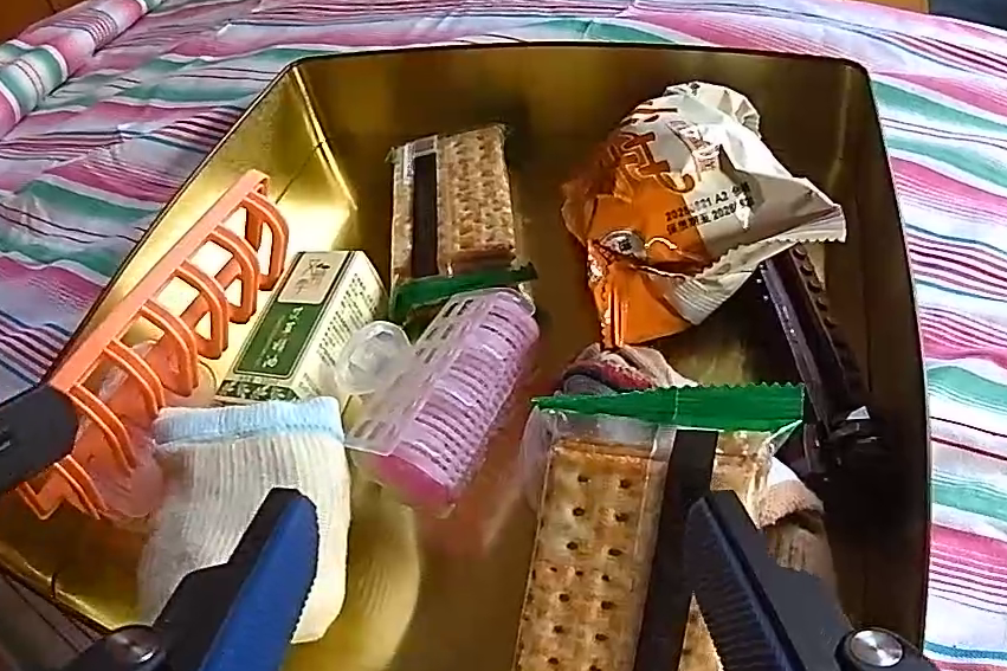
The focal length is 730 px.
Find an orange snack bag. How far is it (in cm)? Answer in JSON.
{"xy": [680, 213], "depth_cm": 20.4}
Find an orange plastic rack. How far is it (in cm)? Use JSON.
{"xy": [172, 343], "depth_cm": 20.8}
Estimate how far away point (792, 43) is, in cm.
35.4
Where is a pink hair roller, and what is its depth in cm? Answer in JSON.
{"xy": [456, 402], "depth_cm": 20.2}
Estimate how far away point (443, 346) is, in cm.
21.3
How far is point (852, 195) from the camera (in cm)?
27.2
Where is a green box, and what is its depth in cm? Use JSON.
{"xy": [302, 331], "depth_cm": 23.5}
